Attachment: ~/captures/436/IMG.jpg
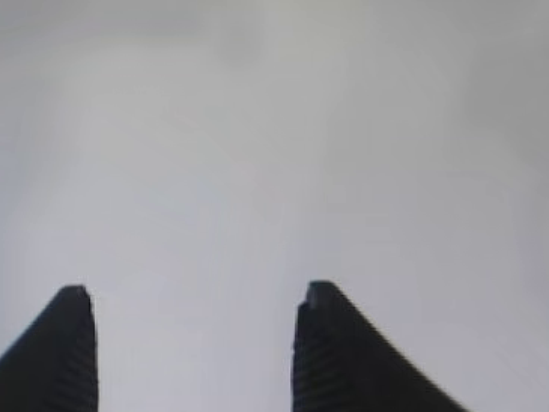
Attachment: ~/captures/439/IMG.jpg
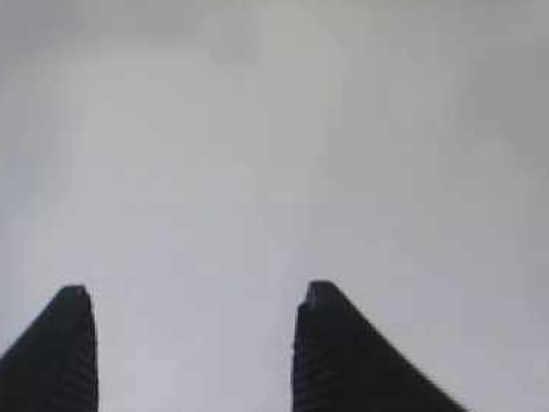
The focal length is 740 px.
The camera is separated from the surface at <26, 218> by 28.7 centimeters.
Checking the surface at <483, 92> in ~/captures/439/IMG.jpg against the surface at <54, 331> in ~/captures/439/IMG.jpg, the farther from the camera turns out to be the surface at <483, 92> in ~/captures/439/IMG.jpg.
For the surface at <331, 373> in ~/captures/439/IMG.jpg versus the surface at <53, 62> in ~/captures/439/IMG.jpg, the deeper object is the surface at <53, 62> in ~/captures/439/IMG.jpg.
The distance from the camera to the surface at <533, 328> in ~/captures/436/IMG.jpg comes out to 34.1 centimeters.
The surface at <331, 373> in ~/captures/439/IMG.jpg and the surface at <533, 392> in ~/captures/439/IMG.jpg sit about 27.3 centimeters from each other.
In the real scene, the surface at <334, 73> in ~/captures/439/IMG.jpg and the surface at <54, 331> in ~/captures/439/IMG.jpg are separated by 23.3 centimeters, point to point.
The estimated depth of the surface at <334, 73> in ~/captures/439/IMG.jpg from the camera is 31.3 centimeters.
